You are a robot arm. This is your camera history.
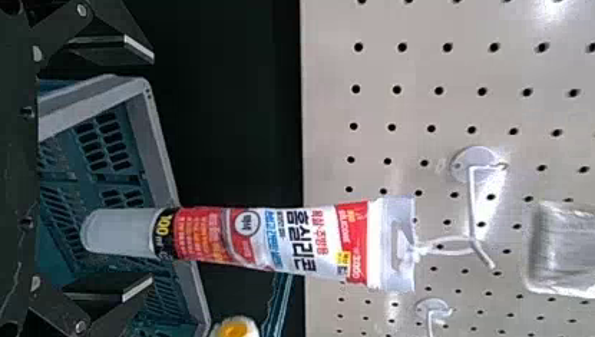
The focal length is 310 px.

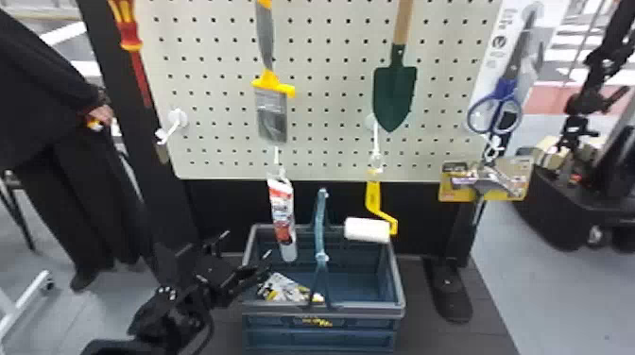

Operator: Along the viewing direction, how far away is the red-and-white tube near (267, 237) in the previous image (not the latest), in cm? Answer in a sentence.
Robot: Measured from the camera, the red-and-white tube near (267, 237) in the previous image (not the latest) is 16.9 cm away.
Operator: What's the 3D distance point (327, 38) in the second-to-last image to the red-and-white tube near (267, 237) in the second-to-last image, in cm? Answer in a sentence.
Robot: The distance of point (327, 38) in the second-to-last image from the red-and-white tube near (267, 237) in the second-to-last image is about 13.9 cm.
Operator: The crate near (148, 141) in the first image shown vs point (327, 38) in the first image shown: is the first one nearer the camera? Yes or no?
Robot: No
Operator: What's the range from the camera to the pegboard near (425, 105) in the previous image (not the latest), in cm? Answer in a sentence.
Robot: The z-distance from the camera to the pegboard near (425, 105) in the previous image (not the latest) is 22.5 cm.
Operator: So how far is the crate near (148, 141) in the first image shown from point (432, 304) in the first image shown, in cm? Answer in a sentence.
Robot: Taking depth into account, the crate near (148, 141) in the first image shown and point (432, 304) in the first image shown are 31.7 cm apart.
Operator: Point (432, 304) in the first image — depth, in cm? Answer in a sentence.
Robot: Along the camera's viewing axis, point (432, 304) in the first image is 32.1 cm out.
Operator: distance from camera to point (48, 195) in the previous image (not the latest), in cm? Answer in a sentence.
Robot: Relative to the camera, point (48, 195) in the previous image (not the latest) sits at a depth of 29.8 cm.
